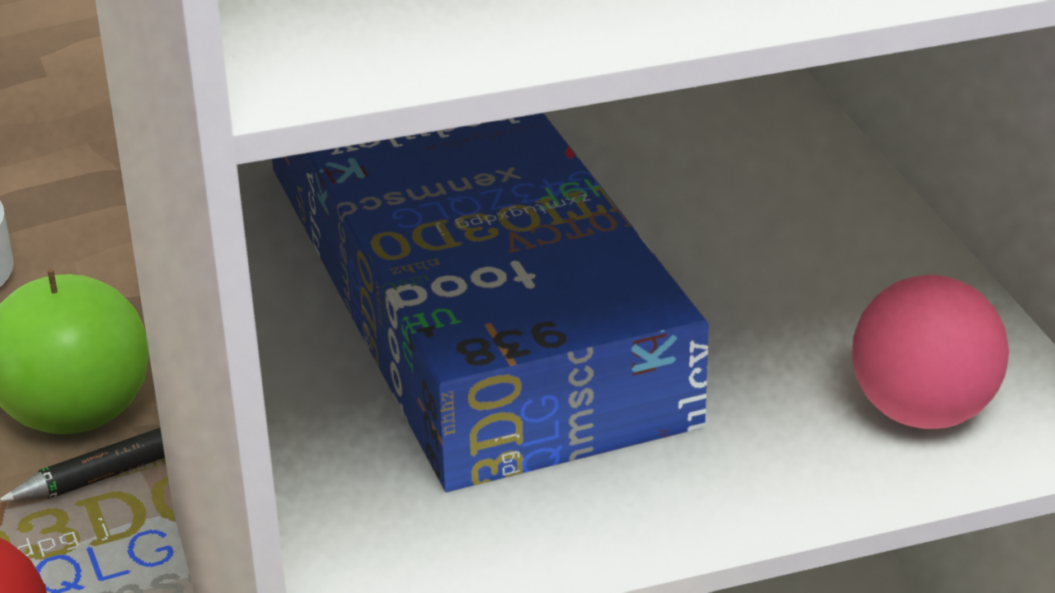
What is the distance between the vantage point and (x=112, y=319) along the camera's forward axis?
81.8cm

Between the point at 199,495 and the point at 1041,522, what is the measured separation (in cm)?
26.1

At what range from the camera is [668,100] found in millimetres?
740

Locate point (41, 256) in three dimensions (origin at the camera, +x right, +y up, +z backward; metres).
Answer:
(-0.225, 0.018, -0.954)

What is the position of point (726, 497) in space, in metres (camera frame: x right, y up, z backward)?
(0.054, -0.054, -0.557)

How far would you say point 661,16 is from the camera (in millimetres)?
463

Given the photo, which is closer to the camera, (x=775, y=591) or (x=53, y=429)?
(x=775, y=591)

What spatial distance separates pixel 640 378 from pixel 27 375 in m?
0.332

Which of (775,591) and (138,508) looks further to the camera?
(138,508)

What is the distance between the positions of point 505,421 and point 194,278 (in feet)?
0.332

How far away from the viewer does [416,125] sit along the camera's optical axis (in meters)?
0.434

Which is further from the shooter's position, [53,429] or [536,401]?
[53,429]

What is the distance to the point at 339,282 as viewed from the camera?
0.636m

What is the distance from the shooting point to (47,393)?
807 millimetres

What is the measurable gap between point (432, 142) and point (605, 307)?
0.347ft

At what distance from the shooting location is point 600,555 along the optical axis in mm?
538

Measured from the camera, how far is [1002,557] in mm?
673
